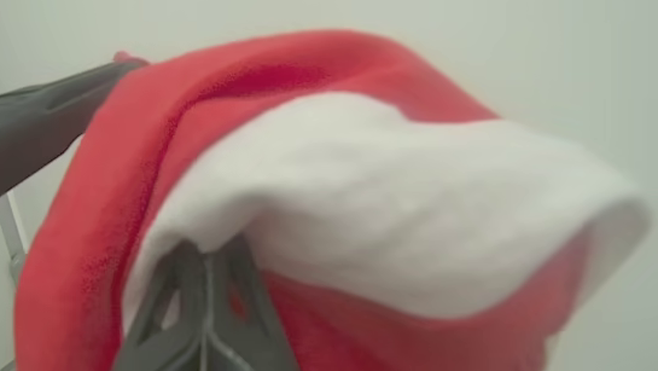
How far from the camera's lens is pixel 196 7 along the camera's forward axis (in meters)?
0.660

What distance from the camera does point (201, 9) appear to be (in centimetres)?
65.8

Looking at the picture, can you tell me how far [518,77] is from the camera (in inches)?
22.64

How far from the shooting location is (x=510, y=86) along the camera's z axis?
579mm

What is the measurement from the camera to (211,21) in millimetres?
659

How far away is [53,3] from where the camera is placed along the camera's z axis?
2.375 ft

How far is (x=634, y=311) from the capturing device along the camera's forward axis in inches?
24.22

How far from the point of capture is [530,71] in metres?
0.570
